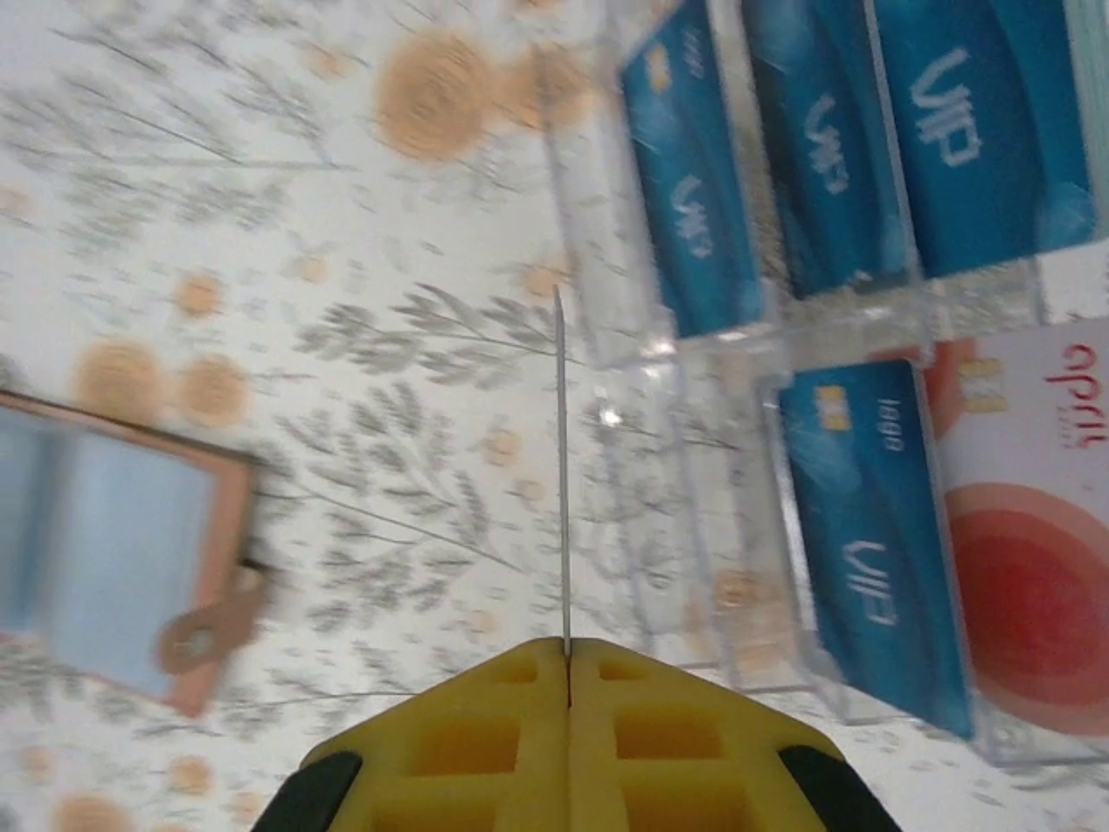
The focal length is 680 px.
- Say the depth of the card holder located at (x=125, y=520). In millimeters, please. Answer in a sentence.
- The card holder located at (x=125, y=520) lies at roughly 264 mm from the camera.
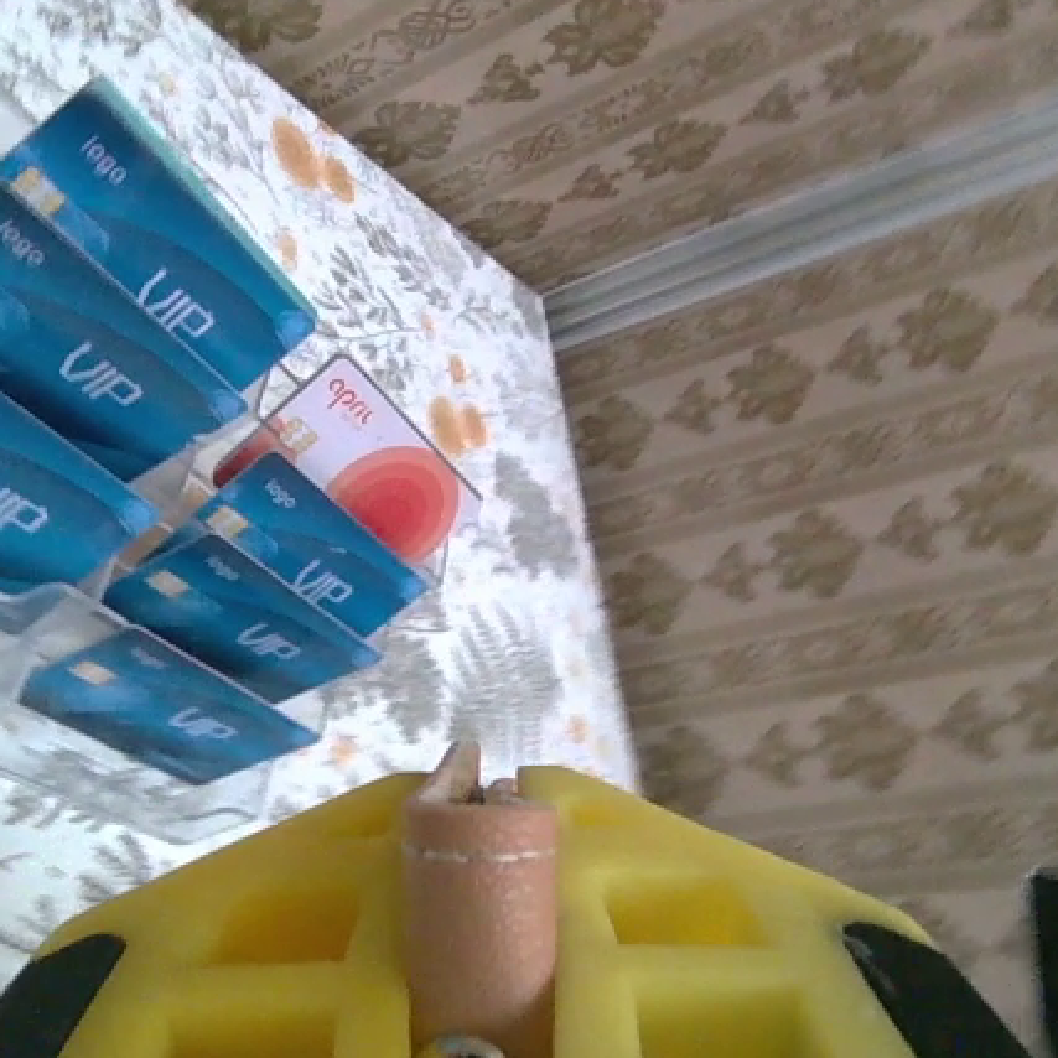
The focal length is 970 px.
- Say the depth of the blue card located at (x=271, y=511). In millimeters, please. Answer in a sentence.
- The blue card located at (x=271, y=511) lies at roughly 288 mm from the camera.
